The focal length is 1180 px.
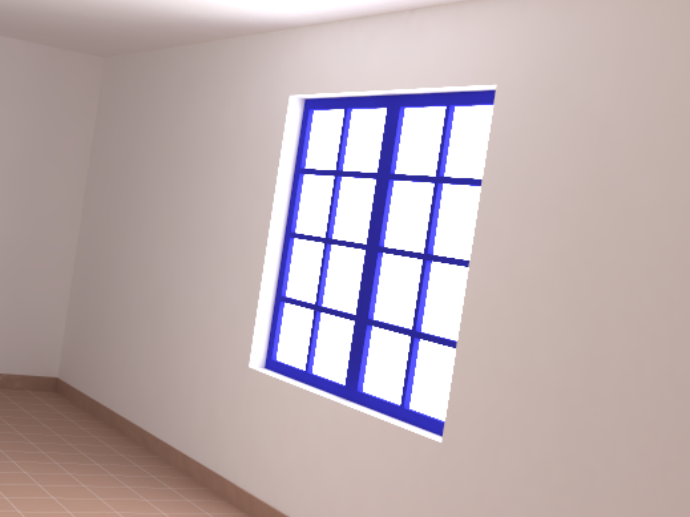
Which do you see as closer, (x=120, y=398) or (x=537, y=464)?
(x=537, y=464)

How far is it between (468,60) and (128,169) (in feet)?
12.2

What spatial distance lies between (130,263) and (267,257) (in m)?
1.88

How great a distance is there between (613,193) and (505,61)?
85cm

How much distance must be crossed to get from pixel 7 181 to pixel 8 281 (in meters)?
0.72

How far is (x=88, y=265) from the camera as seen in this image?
332 inches

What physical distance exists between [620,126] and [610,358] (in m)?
0.79

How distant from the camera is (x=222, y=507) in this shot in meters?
6.01

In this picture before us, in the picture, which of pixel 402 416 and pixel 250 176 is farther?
pixel 250 176

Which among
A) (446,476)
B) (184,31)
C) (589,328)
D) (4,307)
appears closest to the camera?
(589,328)

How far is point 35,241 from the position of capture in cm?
852

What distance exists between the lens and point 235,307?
636 centimetres

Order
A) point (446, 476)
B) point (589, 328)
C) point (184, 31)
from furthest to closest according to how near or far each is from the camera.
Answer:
point (184, 31)
point (446, 476)
point (589, 328)

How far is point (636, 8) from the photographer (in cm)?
406

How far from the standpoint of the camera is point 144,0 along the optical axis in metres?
5.99

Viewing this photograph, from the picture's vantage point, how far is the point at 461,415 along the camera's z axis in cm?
460

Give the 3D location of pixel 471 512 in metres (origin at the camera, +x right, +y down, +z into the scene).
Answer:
(0.48, 0.96, 4.48)

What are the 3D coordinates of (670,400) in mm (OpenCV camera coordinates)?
(1018, 445, 3729)

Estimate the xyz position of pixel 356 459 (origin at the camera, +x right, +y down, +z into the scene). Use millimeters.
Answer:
(51, 882, 5187)

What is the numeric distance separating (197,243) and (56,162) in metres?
2.17

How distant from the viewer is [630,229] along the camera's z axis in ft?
13.0

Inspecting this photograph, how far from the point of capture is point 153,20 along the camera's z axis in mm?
6589

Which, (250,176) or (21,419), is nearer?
(250,176)
